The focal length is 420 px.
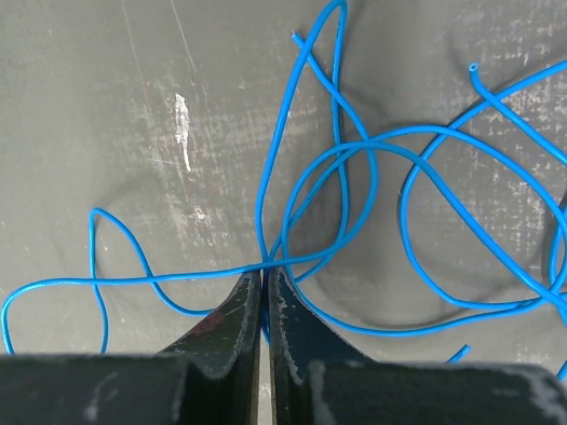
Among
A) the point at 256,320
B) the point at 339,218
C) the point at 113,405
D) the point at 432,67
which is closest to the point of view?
the point at 113,405

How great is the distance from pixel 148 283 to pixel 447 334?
121 mm

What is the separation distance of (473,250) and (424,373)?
0.376 ft

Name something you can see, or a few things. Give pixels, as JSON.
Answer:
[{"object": "blue cable", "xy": [364, 160]}]

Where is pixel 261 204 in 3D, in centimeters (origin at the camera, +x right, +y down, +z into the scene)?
(-0.8, -0.3, 14.8)

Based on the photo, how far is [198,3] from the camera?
0.127m

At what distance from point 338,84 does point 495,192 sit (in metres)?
0.057

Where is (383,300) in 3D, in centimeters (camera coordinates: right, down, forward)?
(3.6, 3.2, 15.3)

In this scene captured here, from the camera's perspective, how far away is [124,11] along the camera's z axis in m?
0.134

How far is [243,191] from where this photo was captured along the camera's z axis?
0.150 meters

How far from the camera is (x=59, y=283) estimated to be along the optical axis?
0.194 m

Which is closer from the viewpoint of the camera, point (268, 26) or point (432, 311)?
point (268, 26)

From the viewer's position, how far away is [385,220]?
140 mm

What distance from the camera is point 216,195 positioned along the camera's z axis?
153mm

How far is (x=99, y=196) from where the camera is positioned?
16.8 centimetres

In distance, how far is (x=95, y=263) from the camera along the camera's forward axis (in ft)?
0.605

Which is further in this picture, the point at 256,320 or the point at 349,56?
the point at 349,56
